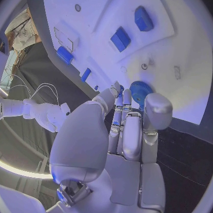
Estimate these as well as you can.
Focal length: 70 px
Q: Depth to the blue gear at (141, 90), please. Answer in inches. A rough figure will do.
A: 5 inches
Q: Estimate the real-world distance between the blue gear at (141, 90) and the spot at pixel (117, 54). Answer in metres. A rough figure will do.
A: 0.07 metres
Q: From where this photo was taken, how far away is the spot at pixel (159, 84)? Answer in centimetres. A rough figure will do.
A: 11 centimetres
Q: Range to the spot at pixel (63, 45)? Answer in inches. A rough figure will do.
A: 7 inches
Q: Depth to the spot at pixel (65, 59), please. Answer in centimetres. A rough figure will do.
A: 21 centimetres
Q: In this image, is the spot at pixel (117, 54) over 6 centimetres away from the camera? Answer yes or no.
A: yes
